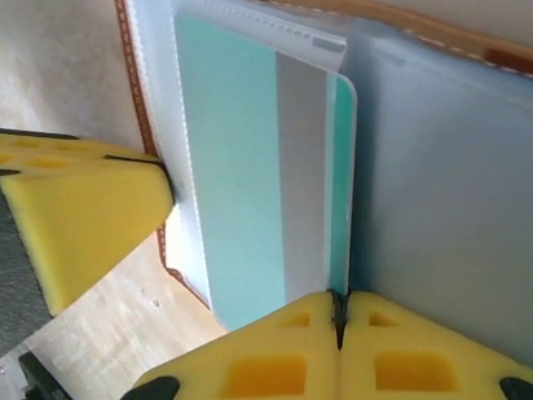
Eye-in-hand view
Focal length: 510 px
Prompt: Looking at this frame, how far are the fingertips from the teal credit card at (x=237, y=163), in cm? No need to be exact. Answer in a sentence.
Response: The teal credit card at (x=237, y=163) is located 4 centimetres from the end effector's fingertips.

